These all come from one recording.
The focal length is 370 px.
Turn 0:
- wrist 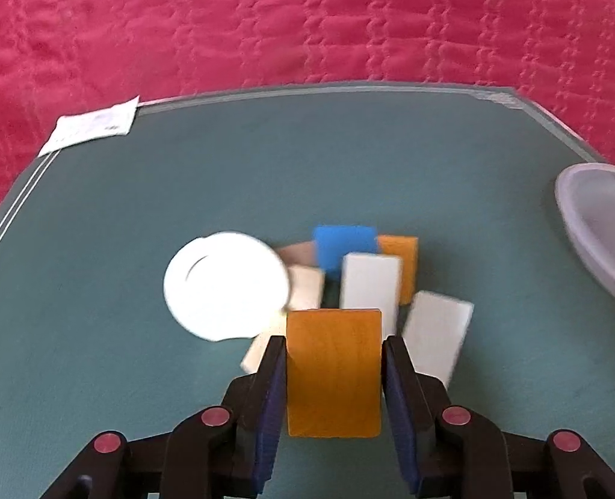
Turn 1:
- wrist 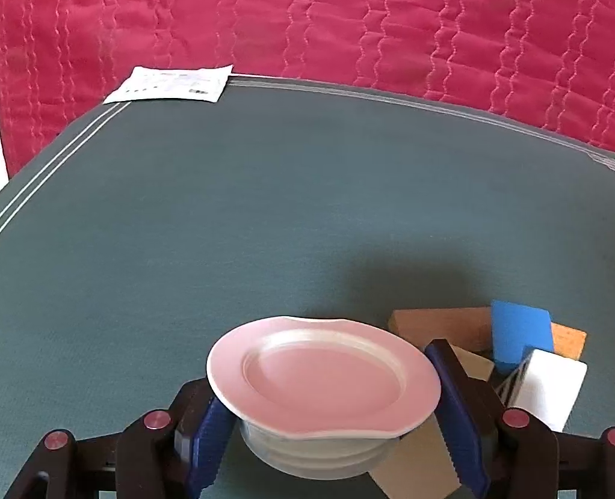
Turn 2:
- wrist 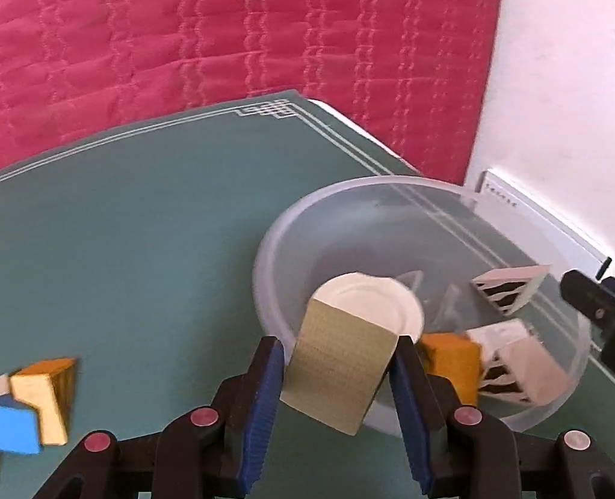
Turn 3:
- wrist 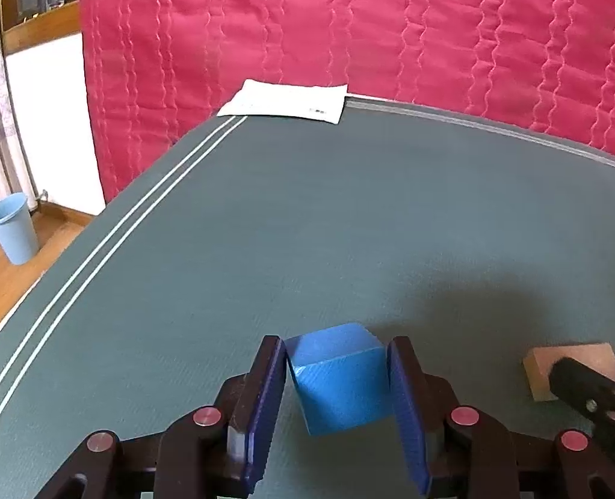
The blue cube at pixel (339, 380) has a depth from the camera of 10.6 cm.
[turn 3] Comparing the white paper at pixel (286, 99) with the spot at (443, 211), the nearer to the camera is the spot at (443, 211).
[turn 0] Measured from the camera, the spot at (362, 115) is 43.4 cm away.
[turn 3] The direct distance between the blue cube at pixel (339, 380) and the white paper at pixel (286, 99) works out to 40.5 cm.
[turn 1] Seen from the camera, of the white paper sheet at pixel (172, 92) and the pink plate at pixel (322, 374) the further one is the white paper sheet.
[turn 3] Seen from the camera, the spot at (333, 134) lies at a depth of 37.5 cm.
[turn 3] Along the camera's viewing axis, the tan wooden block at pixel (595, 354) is 15.3 cm out.
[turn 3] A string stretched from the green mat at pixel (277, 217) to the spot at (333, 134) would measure 15.3 cm.
